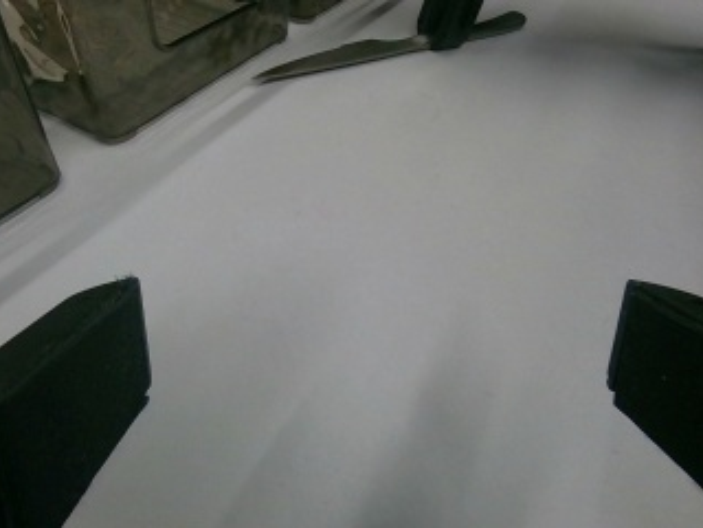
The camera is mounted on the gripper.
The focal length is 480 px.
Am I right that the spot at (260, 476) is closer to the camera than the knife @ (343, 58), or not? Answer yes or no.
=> yes
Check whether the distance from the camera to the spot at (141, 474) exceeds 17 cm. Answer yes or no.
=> no
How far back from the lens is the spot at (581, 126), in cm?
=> about 27.9 cm
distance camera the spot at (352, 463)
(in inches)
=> about 5.4 in
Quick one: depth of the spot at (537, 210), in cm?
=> about 22.4 cm
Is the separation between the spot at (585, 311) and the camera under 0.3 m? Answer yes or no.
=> yes
